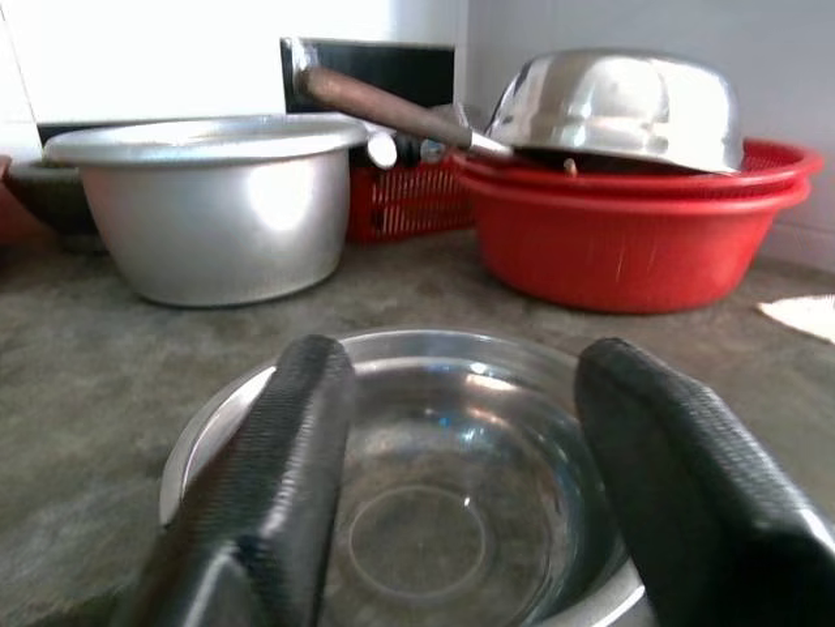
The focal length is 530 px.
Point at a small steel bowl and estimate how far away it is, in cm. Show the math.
Location: (639, 105)
Edges: (505, 90), (737, 119)
Size in the image = √((737 − 505)² + (119 − 90)²) = 234 px
True size ≈ 16.8 cm
Depth = focal length × true size / size in the image = 530 × 16.8 / 234 = 38.1 cm
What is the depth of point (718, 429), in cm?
6.6
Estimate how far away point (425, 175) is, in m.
0.548
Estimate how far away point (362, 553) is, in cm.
19.4
